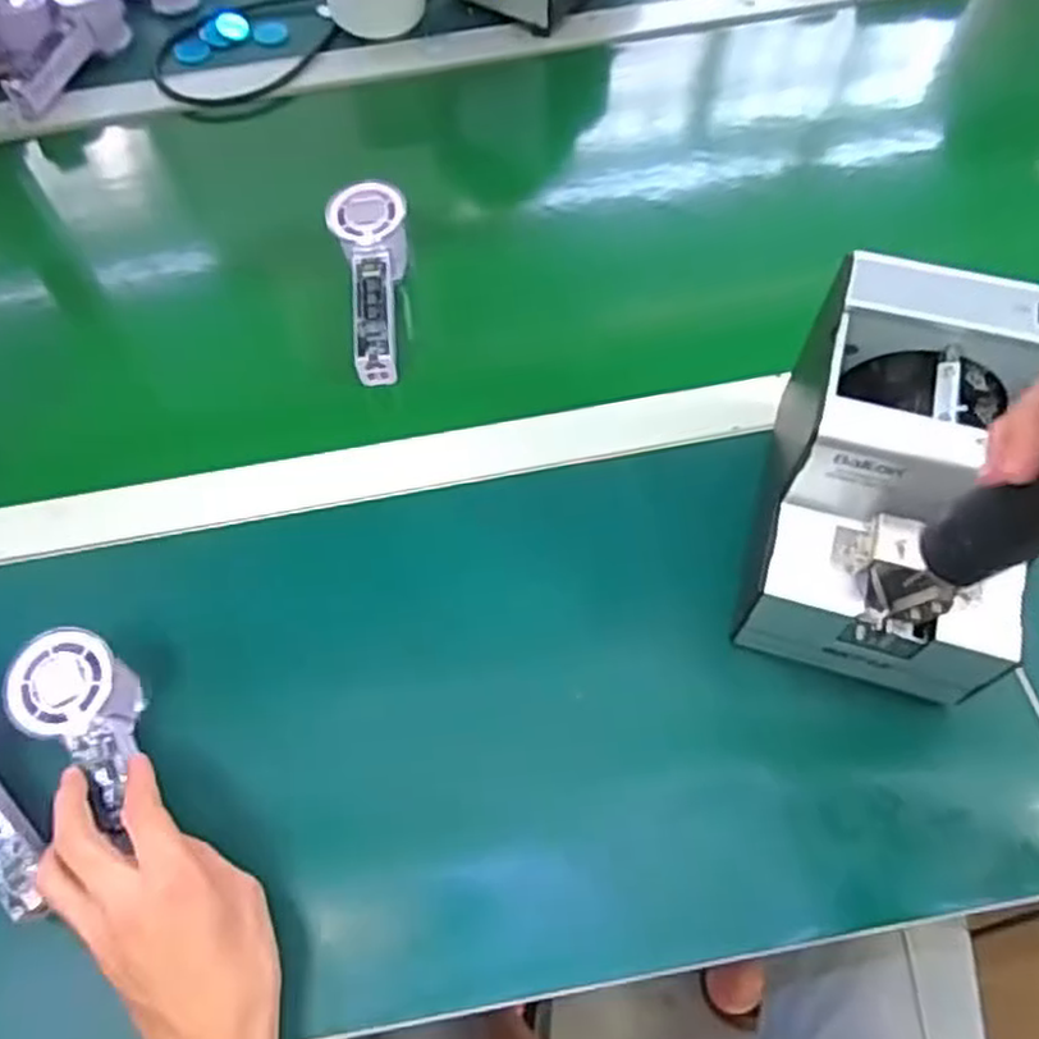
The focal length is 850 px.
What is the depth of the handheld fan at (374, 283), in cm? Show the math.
Edges: (365, 181), (371, 388)
True span: about 15.3 cm
Span in the image = sqrt((371 - 365)^2 + (388 - 181)^2) = 207 px
Depth = focal length * true span / span in the image = 850 * 15.3 / 207 = 62.8 cm
